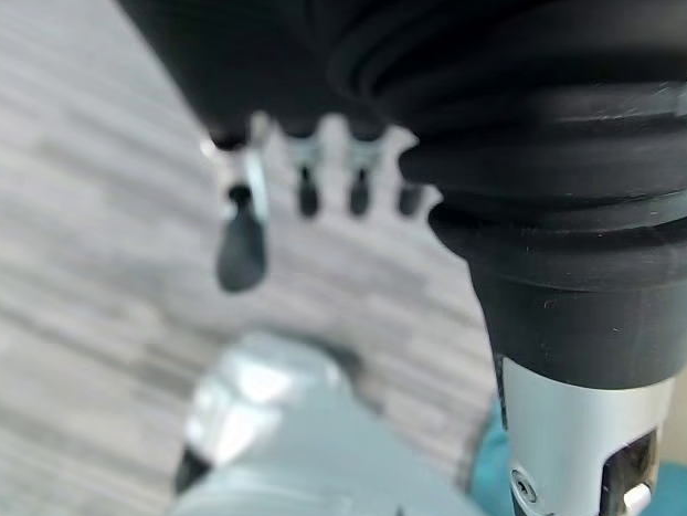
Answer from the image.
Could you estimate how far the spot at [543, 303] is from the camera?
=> 3 in.
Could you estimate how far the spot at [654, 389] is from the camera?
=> 3 in.
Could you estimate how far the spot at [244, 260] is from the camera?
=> 5 in.
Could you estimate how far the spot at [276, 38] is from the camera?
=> 3 in.
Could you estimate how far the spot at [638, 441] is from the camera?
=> 3 in.
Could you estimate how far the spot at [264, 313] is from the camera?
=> 24 in.
